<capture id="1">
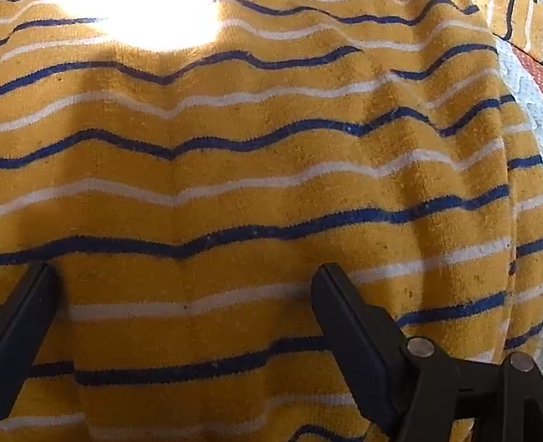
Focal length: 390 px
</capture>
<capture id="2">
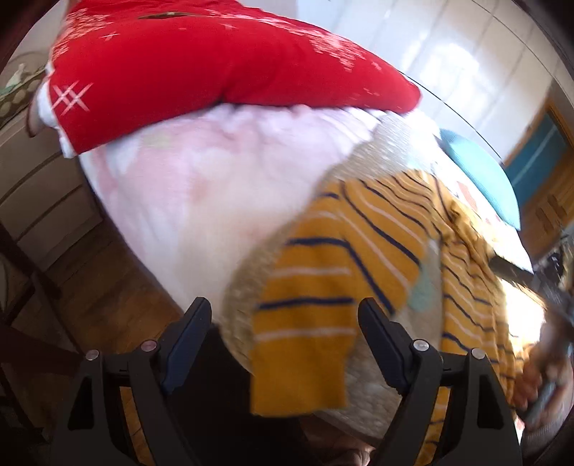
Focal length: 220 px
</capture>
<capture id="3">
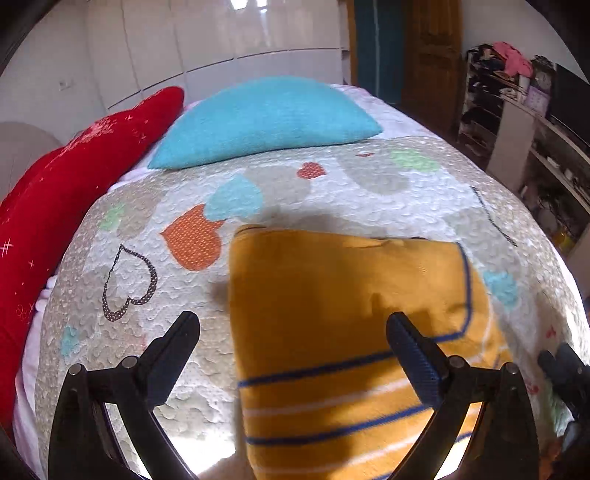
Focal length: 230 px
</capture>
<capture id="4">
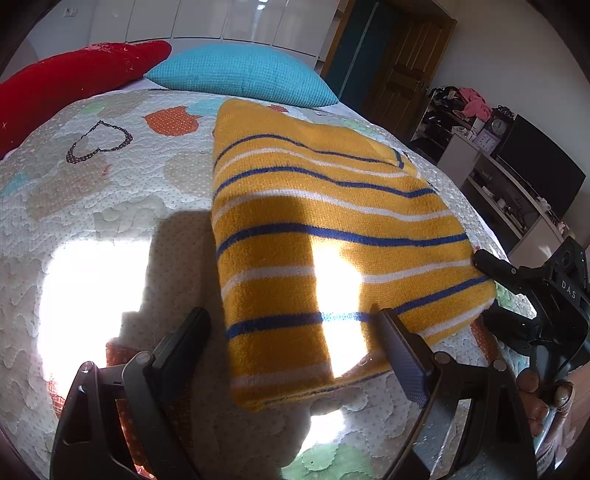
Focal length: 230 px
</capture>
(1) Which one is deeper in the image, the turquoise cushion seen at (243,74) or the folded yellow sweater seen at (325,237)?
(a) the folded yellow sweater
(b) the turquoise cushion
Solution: b
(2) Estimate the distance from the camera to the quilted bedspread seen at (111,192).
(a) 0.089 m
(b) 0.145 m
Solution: b
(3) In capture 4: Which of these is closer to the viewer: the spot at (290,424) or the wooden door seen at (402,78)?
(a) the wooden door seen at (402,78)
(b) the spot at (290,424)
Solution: b
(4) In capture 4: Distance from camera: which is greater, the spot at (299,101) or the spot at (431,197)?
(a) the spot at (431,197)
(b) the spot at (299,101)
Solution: b
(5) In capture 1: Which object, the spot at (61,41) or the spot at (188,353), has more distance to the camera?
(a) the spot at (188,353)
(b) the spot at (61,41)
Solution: b
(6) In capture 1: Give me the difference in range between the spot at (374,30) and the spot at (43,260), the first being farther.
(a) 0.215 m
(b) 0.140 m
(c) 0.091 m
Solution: c
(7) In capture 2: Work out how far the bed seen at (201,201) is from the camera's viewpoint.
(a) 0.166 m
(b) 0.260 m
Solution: a
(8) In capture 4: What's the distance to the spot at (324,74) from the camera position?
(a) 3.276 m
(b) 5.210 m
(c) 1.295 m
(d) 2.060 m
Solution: d
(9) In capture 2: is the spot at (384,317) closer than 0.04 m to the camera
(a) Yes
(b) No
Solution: b
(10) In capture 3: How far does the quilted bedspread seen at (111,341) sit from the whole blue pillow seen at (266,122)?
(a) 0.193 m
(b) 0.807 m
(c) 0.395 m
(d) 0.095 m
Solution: c
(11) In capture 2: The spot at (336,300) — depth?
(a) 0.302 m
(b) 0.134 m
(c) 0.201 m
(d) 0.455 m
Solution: b
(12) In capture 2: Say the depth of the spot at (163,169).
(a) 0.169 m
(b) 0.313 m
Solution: a
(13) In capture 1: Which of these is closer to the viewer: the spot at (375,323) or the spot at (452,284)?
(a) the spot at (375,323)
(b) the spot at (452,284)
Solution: a
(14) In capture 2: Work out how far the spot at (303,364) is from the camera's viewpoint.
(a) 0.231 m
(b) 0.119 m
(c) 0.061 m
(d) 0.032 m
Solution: b
